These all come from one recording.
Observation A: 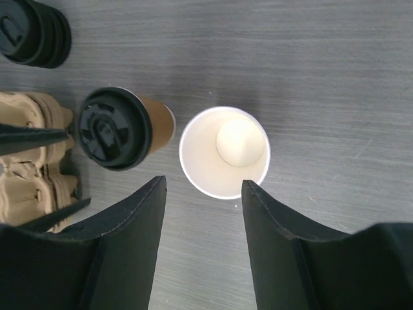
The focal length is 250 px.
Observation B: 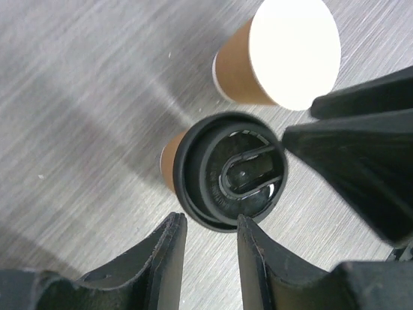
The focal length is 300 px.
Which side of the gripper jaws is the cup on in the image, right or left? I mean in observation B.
right
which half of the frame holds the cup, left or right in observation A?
left
